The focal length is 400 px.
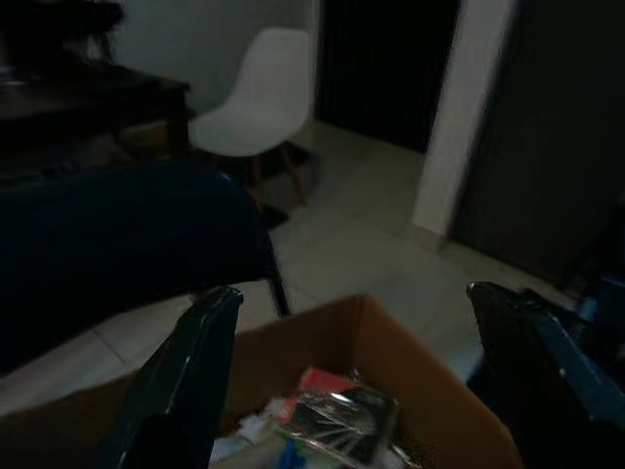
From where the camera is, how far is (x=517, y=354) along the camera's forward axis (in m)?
0.085

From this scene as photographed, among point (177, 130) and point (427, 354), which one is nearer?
point (427, 354)

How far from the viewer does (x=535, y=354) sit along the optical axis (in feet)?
0.254

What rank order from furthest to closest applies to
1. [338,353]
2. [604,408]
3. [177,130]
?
[177,130] → [338,353] → [604,408]

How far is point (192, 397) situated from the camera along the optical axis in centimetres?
7.2

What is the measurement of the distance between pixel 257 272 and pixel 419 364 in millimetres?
251

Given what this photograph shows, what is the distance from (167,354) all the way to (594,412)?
7.4 cm

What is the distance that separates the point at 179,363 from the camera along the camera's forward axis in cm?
7.2

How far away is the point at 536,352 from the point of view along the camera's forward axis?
0.253ft

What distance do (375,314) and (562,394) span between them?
1.535ft

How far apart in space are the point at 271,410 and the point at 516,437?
489 millimetres

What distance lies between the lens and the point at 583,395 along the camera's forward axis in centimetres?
6.6

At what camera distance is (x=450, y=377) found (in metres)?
0.439

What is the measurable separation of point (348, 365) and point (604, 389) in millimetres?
557

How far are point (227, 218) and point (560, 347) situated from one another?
49.7 centimetres

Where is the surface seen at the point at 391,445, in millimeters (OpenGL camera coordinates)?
(89, -254, -480)

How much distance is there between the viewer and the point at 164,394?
66 millimetres

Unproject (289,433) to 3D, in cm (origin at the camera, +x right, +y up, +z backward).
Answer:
(-3.3, -23.9, -47.8)

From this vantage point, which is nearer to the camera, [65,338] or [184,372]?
[184,372]

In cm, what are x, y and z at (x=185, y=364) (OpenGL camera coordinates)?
(-2.4, -2.4, -7.2)

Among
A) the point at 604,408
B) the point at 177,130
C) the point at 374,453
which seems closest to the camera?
the point at 604,408

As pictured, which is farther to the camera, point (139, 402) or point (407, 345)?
point (407, 345)

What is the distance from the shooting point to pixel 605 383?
0.224ft
